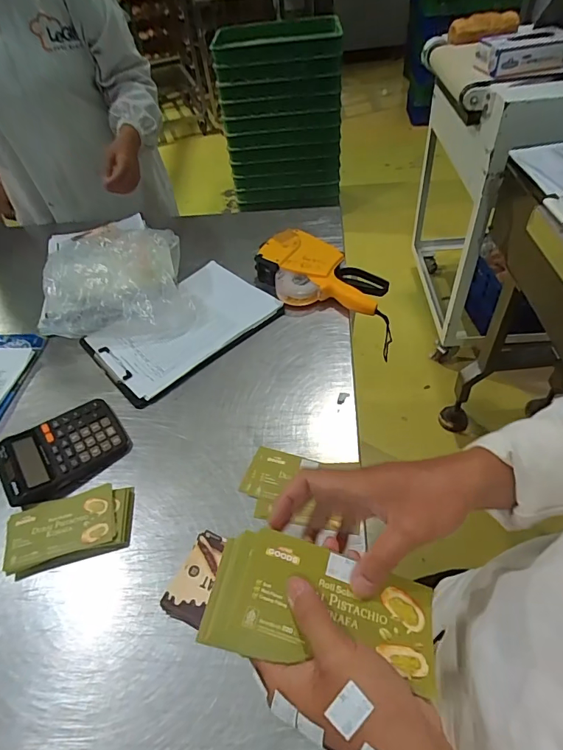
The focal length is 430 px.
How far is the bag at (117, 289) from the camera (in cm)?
78.5
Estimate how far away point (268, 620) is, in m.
0.286
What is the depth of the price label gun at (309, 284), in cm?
80.6
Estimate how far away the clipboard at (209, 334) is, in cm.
78.0
